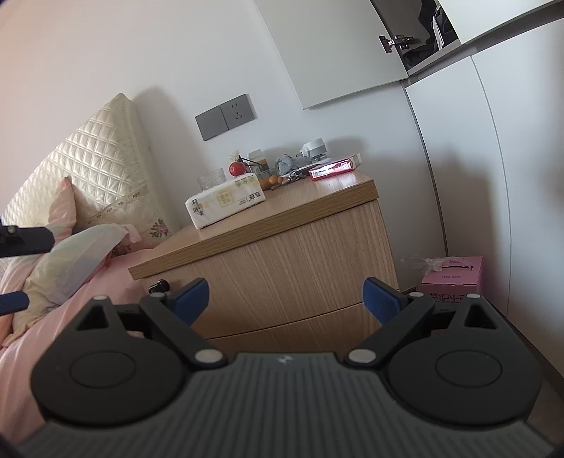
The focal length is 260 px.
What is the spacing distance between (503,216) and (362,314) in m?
0.398

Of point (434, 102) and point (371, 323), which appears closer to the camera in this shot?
point (371, 323)

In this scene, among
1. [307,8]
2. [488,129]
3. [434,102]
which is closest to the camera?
[488,129]

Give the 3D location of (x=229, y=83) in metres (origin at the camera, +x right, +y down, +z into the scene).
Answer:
(-0.172, -0.408, 0.707)

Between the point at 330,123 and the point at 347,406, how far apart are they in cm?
76.7

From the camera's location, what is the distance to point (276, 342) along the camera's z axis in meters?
0.390

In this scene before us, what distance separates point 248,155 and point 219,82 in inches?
10.22

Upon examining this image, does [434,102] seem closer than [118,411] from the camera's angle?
No

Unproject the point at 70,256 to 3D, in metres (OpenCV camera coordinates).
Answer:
(-0.474, 0.083, 0.426)

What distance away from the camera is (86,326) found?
0.204ft

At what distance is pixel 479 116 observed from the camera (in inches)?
15.65

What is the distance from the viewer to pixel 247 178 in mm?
449

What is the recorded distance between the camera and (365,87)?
2.201 ft

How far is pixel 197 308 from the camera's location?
0.117m

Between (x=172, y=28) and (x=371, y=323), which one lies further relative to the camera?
(x=172, y=28)

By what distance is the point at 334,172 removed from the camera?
0.438 m

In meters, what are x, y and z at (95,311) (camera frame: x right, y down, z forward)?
(-0.067, 0.033, 0.069)

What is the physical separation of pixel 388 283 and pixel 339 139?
513 mm

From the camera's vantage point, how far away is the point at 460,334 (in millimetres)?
57

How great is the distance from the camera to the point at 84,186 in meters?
0.659

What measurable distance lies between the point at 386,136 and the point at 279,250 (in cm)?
57.3

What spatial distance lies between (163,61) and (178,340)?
91.7 cm

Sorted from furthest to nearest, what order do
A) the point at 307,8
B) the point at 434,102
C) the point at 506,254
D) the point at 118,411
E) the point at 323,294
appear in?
the point at 307,8 → the point at 434,102 → the point at 506,254 → the point at 323,294 → the point at 118,411
